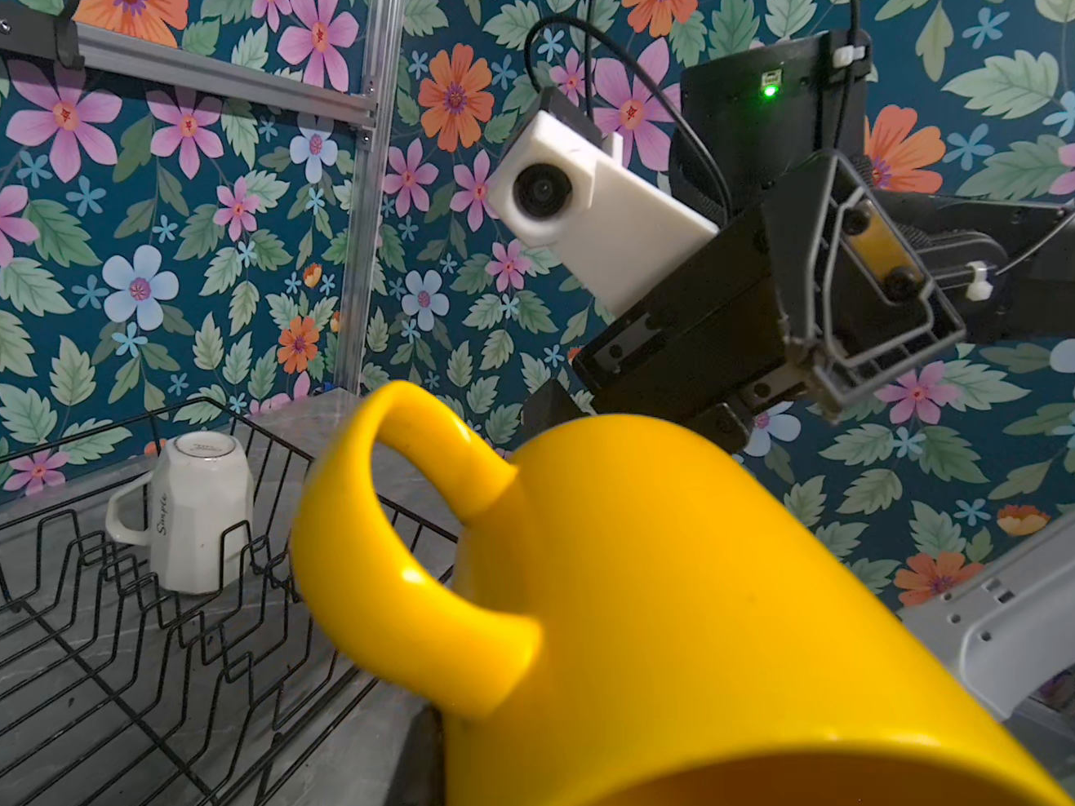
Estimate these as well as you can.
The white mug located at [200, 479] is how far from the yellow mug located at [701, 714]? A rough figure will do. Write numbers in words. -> Four hundred thirty-four millimetres.
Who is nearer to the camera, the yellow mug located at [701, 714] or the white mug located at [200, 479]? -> The yellow mug.
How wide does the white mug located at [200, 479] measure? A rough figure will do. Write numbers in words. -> One hundred seven millimetres.
